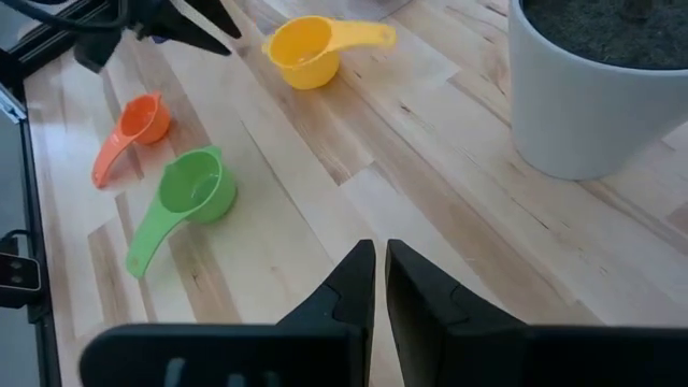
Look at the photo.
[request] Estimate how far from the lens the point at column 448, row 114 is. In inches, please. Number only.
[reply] 13.5
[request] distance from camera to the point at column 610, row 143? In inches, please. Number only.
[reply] 8.7
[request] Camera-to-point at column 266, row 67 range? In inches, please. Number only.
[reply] 17.6
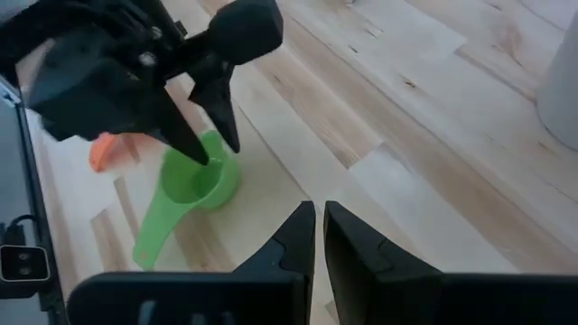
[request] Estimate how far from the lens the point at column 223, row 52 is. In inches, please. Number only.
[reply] 7.2
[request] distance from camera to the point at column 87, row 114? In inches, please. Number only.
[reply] 6.5
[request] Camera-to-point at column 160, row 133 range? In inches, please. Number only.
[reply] 9.2
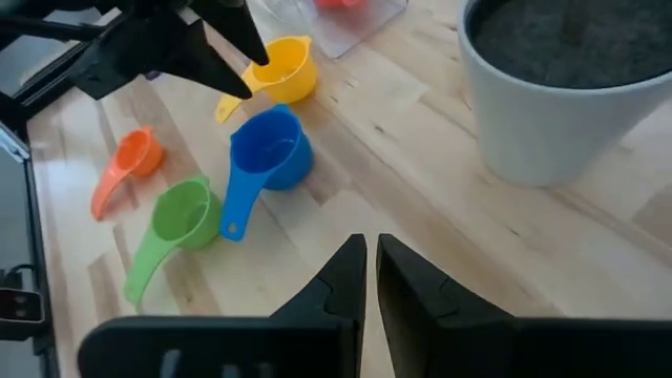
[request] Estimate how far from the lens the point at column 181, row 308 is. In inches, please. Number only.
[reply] 13.6
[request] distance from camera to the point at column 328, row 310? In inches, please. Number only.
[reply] 2.4
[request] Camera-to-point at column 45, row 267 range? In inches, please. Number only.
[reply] 17.3
